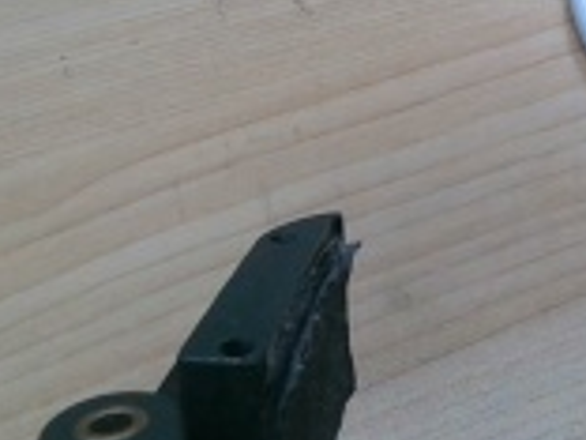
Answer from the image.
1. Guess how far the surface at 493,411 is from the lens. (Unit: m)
Roughly 0.147 m.
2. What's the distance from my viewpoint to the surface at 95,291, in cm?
I'd estimate 18.4 cm.
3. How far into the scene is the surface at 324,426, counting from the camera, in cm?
Roughly 9.0 cm from the viewpoint.
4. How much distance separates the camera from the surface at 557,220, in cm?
Looks like 16.7 cm.
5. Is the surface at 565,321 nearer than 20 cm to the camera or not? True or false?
true
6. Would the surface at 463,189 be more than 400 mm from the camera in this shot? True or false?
false
